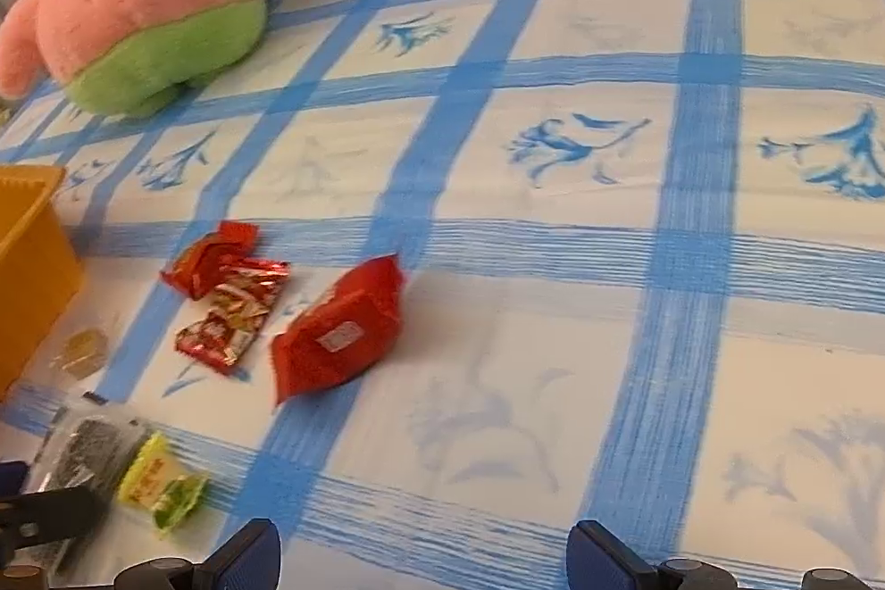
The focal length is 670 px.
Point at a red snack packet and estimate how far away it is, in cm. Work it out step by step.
Location: (347, 329)
Opposite edges: (277, 392), (403, 279)
Size in the image = √((403 - 277)² + (392 - 279)²) = 169 px
True size ≈ 5.8 cm
Depth = focal length × true size / size in the image = 670 × 5.8 / 169 = 23.0 cm
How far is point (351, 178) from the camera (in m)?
0.297
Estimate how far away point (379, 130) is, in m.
0.310
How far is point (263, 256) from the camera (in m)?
0.291
